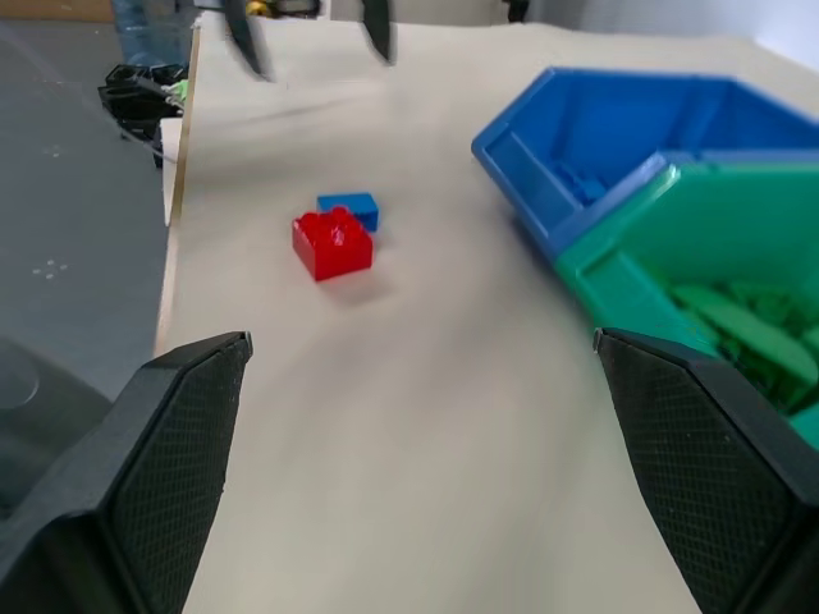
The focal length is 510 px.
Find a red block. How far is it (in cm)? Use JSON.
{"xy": [330, 242], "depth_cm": 25.1}
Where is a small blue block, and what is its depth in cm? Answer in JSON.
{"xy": [362, 205], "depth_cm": 28.6}
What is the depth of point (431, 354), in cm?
23.2
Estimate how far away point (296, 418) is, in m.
0.200
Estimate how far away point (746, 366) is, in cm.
21.2
